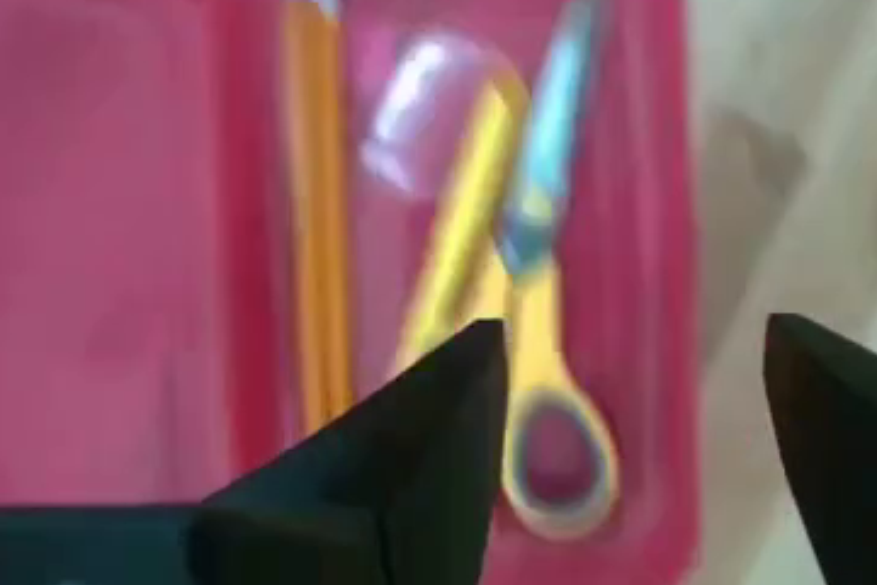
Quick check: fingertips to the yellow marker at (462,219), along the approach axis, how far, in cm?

~14 centimeters

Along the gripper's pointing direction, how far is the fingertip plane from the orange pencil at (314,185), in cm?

~15 centimeters

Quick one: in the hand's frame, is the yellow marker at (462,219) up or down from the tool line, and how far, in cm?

3 centimeters down

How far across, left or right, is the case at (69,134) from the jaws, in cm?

17 centimeters left

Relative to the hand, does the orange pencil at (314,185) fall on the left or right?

left

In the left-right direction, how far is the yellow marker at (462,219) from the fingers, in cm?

4 centimeters left

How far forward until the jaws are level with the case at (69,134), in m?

~0.15 meters

